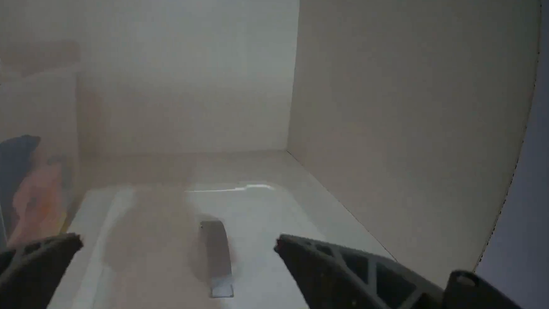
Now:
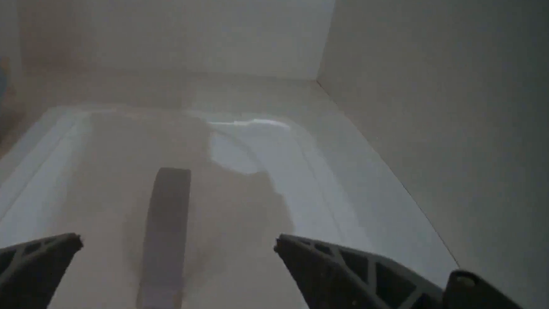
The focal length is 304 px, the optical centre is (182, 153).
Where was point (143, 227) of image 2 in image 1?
[197, 259]
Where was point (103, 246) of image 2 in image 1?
[177, 271]
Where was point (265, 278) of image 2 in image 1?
[277, 276]
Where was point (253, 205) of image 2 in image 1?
[261, 238]
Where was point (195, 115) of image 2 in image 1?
[207, 186]
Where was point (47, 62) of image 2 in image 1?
[78, 153]
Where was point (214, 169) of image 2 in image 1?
[231, 221]
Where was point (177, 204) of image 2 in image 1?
[220, 239]
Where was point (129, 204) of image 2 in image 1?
[184, 247]
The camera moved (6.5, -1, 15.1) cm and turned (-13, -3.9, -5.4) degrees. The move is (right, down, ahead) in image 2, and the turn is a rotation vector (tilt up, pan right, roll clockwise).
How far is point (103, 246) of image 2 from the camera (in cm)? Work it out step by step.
In image 1: (177, 271)
Lens distortion: small
Without the rotation = (177, 271) rotated by (13, 3.9, 5.4) degrees = (190, 197)
Disparity in x = 190 - 103 = 87 px
Pixels from centre = 190 - 182 = 8 px
Depth = (focal length * move right - pixels from centre * move ahead) / disparity = (304 * 6.5 - 8 * 15.1) / 87 = (1976 - 120.8) / 87 = 1855.2 / 87 = 21.3 cm
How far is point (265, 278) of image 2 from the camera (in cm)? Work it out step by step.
In image 1: (277, 276)
Lens distortion: small
Without the rotation = (277, 276) rotated by (13, 3.9, 5.4) degrees = (285, 212)
Disparity in y = 212 - 278 = -66 px
Pixels from centre = 212 - 153 = 59 px
Depth = (focal length * move down - pixels from centre * move ahead) / disparity = (304 * (-1) - 59 * 15.1) / (-66) = (-304 - 890.9) / (-66) = -1194.9 / (-66) = 18.1 cm
